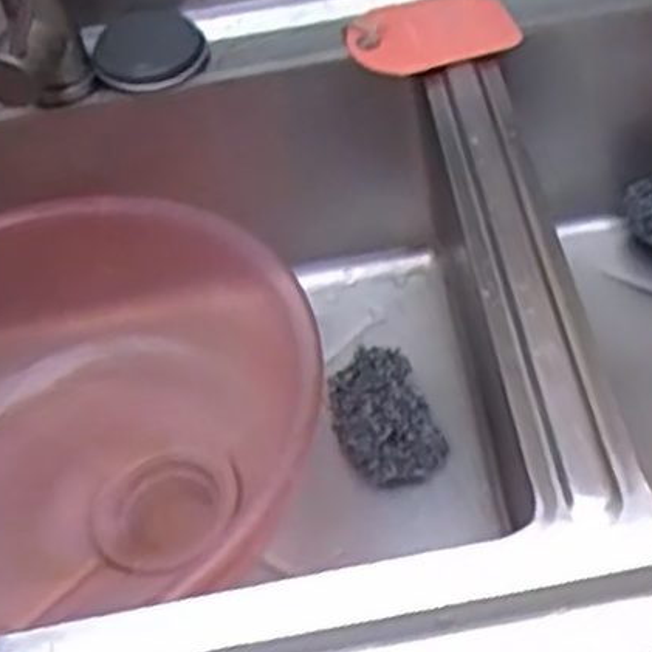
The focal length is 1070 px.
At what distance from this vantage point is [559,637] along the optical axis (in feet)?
1.550

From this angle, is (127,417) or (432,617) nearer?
(432,617)

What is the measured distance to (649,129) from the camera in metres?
0.853

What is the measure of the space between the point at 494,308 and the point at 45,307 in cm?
44.1

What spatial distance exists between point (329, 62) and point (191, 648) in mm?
432

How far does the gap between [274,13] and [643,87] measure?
0.294 meters

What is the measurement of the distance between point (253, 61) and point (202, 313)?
0.223m

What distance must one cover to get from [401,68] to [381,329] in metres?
0.233

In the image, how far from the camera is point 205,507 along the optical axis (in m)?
0.846

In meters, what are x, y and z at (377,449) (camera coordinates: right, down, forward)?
(0.037, 0.089, 0.774)

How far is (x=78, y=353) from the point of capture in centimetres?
86.4

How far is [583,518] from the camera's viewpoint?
0.510 m

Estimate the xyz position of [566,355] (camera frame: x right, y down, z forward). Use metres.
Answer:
(0.128, 0.016, 0.564)

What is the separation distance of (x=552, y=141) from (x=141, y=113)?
324 mm

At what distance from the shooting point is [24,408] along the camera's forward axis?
0.858m

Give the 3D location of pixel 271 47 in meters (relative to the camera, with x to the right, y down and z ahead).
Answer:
(-0.041, -0.212, 0.808)

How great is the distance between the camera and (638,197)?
85.8cm

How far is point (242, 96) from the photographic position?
0.776 meters

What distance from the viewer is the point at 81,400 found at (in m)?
0.869

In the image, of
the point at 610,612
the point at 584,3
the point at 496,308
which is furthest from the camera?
the point at 584,3

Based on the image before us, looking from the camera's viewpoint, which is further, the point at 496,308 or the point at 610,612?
the point at 496,308

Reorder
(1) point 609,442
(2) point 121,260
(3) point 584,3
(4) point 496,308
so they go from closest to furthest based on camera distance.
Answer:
1. (1) point 609,442
2. (4) point 496,308
3. (3) point 584,3
4. (2) point 121,260

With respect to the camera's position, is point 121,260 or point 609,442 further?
point 121,260
